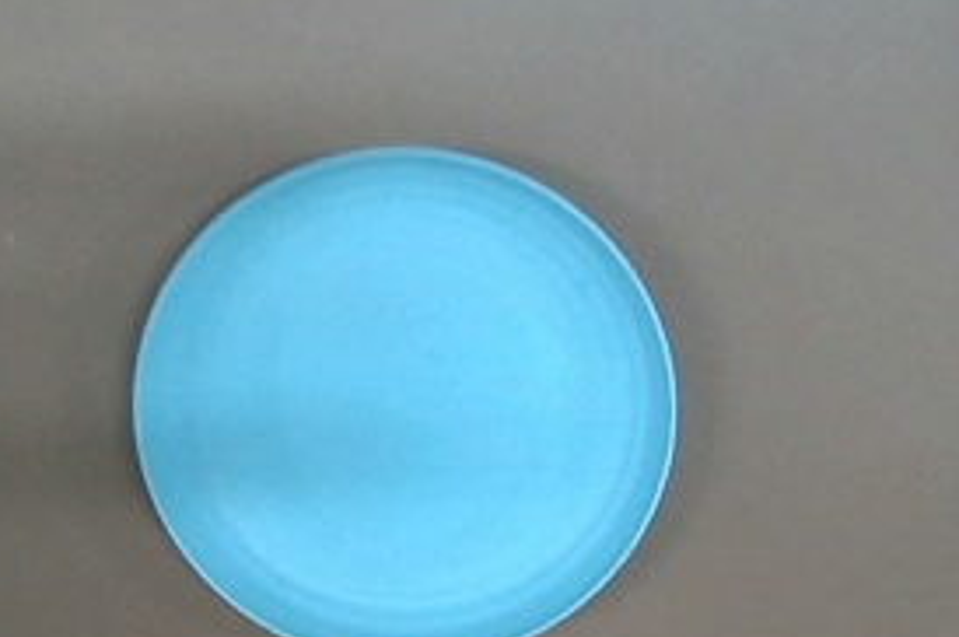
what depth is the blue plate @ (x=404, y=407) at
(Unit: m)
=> 0.524 metres
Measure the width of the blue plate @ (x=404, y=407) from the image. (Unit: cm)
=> 20.7 centimetres
